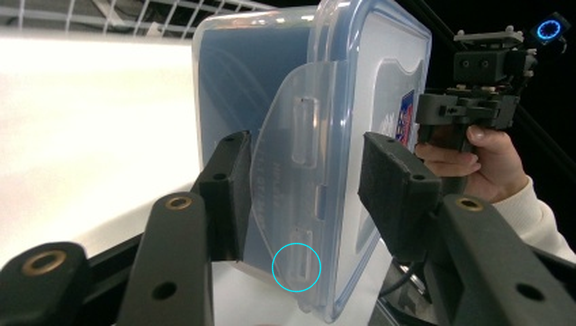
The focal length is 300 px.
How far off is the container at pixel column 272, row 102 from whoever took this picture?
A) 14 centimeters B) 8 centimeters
A
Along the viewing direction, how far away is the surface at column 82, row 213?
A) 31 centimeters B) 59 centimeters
A
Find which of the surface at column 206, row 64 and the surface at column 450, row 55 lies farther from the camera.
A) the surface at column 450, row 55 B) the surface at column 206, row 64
A
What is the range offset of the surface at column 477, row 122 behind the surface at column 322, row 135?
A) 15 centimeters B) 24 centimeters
A
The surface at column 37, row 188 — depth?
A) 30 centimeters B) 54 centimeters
A
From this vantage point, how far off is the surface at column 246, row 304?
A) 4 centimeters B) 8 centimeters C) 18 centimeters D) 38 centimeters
D
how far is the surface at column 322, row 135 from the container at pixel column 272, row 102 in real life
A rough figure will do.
3 centimeters
